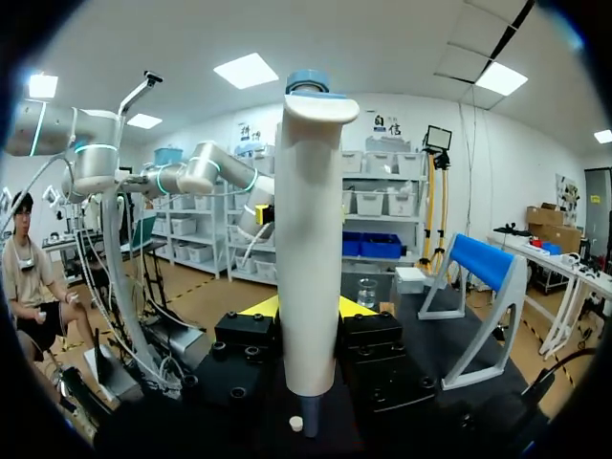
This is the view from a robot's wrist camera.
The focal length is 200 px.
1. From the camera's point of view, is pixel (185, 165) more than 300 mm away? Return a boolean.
True
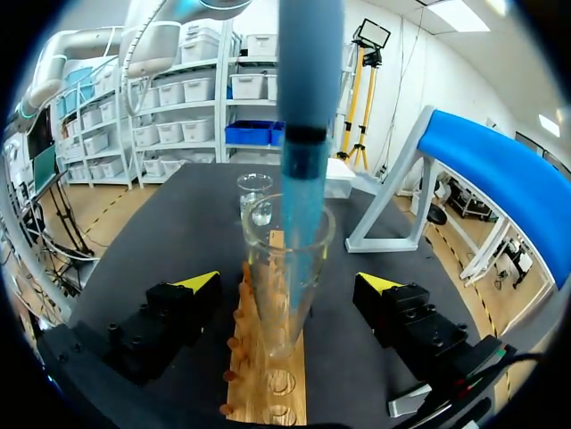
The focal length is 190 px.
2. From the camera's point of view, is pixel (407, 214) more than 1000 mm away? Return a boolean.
True
